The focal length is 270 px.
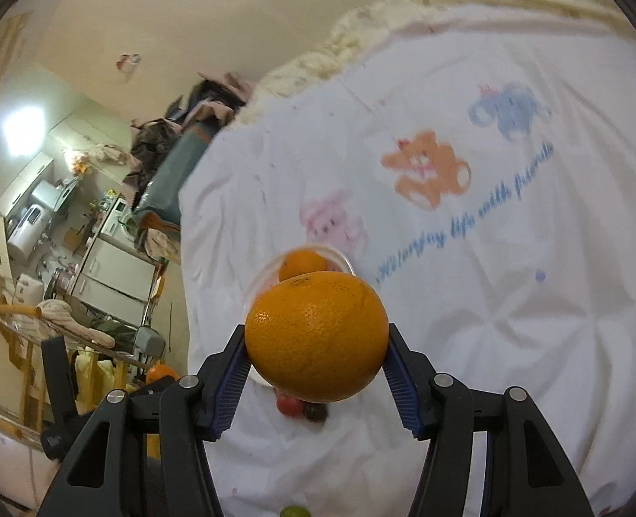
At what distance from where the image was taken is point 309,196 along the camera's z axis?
1.475 ft

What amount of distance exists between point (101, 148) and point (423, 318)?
11.215ft

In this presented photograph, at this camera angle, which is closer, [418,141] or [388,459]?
[388,459]

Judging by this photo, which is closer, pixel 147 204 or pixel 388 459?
pixel 388 459

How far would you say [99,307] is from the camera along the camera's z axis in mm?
1765

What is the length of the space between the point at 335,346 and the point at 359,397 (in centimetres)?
19.0

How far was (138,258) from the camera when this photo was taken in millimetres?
2359

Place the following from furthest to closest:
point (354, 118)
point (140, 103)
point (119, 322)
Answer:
point (119, 322) > point (140, 103) > point (354, 118)

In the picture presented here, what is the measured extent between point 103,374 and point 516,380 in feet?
6.815

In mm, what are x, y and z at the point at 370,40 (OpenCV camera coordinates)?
(176, -730, 657)

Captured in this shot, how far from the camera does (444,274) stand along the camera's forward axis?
24.3cm

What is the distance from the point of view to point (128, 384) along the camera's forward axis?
1.418 meters

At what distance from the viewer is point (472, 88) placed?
306 millimetres

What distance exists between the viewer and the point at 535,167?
0.204 meters

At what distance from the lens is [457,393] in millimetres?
68

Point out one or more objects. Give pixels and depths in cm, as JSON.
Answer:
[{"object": "larger orange", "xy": [317, 336], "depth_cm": 9.4}]

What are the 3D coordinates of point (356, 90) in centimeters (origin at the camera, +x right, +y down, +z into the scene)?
(8.8, -38.4, 51.7)

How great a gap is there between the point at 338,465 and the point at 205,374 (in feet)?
0.715
